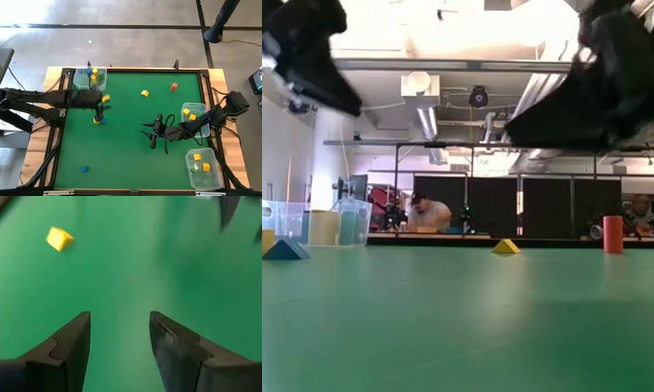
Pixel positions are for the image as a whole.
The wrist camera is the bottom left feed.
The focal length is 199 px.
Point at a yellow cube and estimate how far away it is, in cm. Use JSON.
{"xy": [60, 238], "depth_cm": 35.9}
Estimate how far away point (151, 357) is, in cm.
26.4
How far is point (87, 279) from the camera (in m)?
0.330
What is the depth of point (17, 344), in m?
0.275
